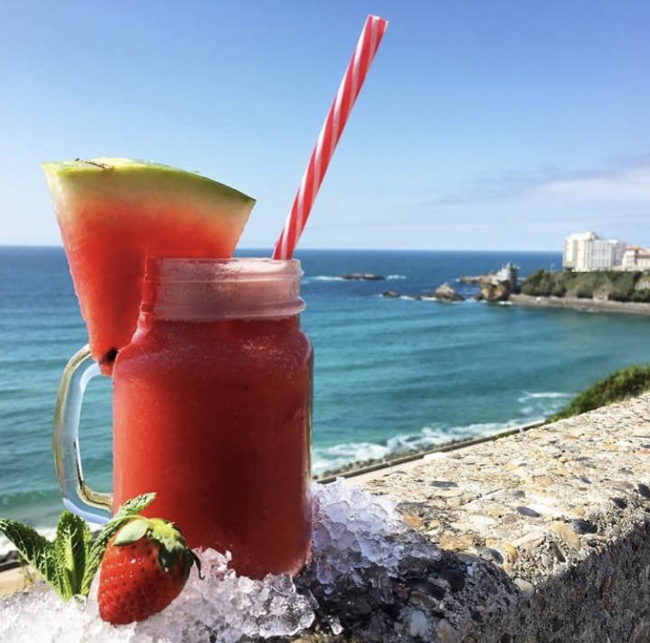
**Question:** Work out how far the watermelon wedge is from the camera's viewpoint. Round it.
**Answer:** 0.44 m

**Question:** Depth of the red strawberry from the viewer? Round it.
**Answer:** 0.38 m

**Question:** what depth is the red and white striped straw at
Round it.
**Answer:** 0.44 m

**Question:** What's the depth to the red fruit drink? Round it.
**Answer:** 0.41 m

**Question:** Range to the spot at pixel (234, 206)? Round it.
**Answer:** 0.44 m

